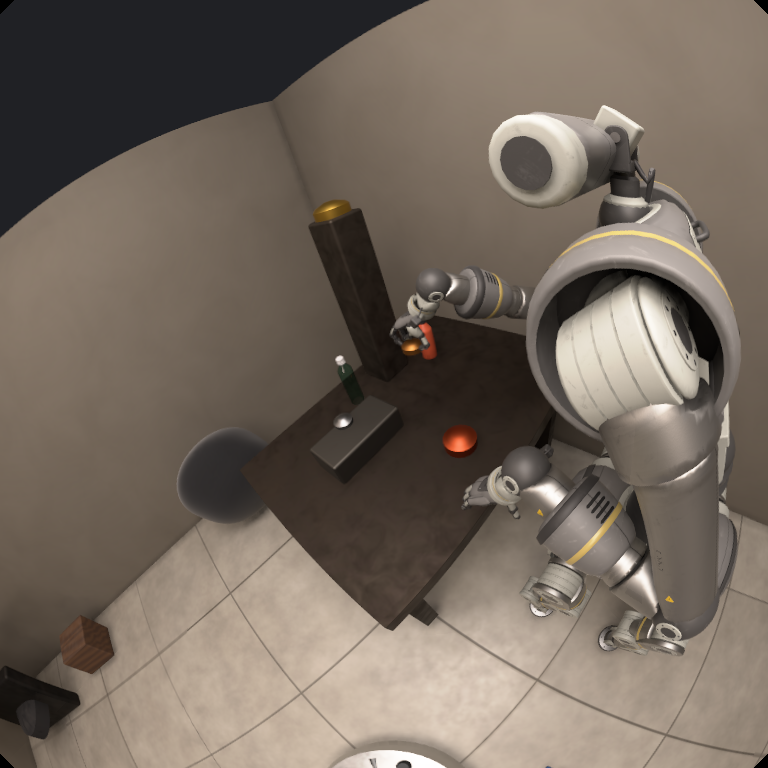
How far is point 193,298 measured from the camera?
1256mm

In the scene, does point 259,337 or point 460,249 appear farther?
point 259,337

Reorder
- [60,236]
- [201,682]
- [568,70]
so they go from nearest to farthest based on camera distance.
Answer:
[568,70] → [60,236] → [201,682]

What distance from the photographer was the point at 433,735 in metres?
0.59

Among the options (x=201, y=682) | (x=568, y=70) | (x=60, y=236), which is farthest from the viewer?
(x=201, y=682)

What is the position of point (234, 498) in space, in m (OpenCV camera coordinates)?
(-0.690, 0.528, 1.310)

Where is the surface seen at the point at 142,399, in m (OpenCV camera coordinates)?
(-1.119, 0.072, 1.197)

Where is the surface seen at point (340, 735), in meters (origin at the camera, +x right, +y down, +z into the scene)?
(-0.152, 1.231, 0.629)

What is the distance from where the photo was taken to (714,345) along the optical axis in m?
0.17

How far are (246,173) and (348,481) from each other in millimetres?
1439

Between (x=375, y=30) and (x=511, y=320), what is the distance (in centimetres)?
122.2

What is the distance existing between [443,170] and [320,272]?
96.4cm

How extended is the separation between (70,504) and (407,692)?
1714mm

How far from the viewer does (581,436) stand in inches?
48.42

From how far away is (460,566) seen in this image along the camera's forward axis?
3.523ft

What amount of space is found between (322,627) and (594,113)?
6.209 ft

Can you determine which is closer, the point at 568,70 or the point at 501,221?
the point at 568,70

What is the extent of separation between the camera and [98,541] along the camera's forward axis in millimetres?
1093

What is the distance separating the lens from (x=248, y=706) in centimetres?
73.2

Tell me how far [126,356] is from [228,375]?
1.761 ft

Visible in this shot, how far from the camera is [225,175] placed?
1.15m

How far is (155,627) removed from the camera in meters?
1.03

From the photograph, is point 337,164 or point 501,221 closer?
point 501,221
